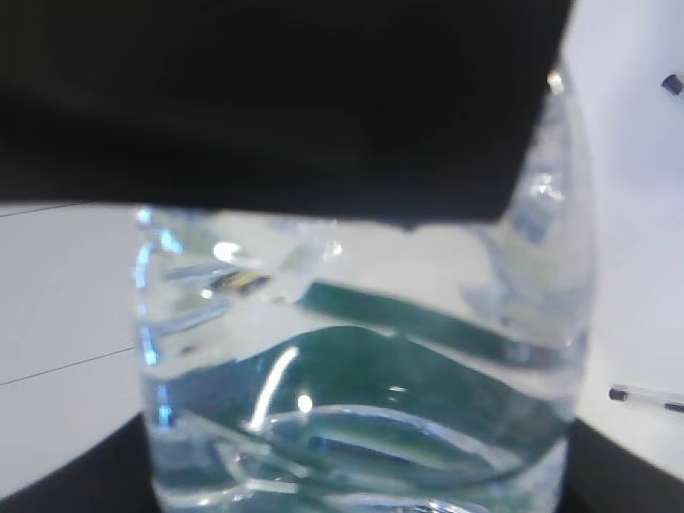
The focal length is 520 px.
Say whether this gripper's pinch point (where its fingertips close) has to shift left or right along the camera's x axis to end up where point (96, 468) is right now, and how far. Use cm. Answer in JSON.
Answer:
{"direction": "left", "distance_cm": 3.5}

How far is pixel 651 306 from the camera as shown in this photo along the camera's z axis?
1.024ft

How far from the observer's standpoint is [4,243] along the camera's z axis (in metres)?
0.852

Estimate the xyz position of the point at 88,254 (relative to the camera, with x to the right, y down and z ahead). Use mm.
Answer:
(-424, 28, 881)

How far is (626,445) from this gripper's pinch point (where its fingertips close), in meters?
0.313

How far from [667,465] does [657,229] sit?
149 mm

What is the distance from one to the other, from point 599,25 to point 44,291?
0.908 meters

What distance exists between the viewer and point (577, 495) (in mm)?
63

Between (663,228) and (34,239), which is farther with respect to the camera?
(34,239)

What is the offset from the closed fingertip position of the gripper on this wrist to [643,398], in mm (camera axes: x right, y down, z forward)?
(186, 68, 211)

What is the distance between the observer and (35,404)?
942mm

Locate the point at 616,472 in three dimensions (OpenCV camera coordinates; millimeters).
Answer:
(35, 30, 69)

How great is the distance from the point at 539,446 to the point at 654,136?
0.268 meters

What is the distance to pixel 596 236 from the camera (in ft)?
1.102

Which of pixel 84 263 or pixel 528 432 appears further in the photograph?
pixel 84 263

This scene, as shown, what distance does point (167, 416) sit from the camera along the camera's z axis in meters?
0.086

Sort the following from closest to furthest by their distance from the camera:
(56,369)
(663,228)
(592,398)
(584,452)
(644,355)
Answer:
(584,452) < (663,228) < (644,355) < (592,398) < (56,369)

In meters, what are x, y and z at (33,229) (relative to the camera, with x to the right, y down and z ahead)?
(-0.495, -0.014, 0.850)

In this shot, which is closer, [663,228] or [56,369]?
[663,228]

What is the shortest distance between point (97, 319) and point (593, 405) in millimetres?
835

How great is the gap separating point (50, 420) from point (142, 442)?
1.038 m

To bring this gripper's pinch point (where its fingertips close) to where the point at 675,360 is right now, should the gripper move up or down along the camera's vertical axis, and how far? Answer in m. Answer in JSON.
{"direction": "down", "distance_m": 0.039}

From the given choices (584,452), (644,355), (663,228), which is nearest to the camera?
(584,452)

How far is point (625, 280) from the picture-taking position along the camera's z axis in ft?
1.062

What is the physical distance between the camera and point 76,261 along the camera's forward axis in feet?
2.896

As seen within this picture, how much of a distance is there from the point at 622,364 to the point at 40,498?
1.161ft

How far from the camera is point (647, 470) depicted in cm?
6.9
